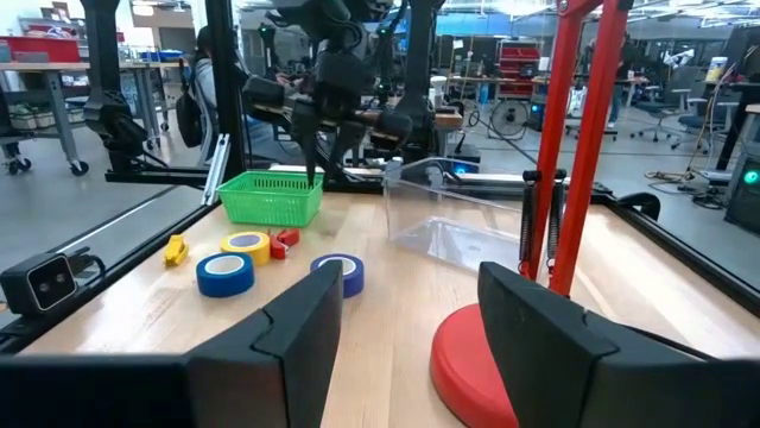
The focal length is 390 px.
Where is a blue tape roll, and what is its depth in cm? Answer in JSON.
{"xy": [222, 269], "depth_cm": 42.9}
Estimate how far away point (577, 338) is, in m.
0.064
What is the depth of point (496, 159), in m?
3.466
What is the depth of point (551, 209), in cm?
27.4
